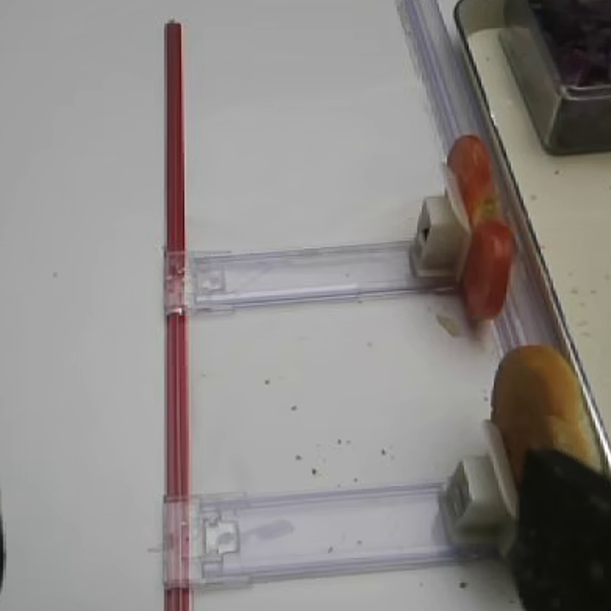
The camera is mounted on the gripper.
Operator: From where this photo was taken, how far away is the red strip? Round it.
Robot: 36 cm.
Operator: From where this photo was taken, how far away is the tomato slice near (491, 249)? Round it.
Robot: 34 cm.
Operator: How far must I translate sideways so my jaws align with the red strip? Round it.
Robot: Left: 4 cm.
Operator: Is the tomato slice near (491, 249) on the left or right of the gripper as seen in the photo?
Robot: Right.
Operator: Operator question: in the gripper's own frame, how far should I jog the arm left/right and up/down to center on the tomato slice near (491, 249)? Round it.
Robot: Right: 11 cm and down: 2 cm.
